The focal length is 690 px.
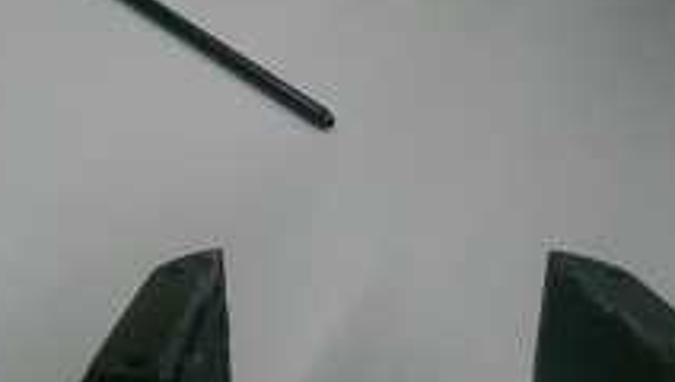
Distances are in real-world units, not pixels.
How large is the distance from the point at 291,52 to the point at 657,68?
145 mm

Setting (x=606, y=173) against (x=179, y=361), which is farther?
(x=606, y=173)

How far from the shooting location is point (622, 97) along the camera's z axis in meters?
0.265

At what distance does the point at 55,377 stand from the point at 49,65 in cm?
11.0

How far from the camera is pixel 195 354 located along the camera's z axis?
82 millimetres

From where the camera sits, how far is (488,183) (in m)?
0.226

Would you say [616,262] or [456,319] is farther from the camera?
[616,262]

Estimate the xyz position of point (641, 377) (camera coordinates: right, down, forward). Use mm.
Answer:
(34, 21, 76)

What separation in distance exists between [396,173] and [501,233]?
38mm

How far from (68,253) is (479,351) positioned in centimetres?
11.4

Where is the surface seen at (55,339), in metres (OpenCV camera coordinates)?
(-0.070, 0.037, 0.168)

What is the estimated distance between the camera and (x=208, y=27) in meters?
0.252

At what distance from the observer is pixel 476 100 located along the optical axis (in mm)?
250

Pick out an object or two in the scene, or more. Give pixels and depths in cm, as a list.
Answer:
- thin brush (160,14): 24.6 cm

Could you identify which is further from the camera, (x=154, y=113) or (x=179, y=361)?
(x=154, y=113)

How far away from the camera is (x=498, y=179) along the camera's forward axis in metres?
0.227

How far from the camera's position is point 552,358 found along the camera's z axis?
3.84 inches

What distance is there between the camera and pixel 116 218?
19.4cm
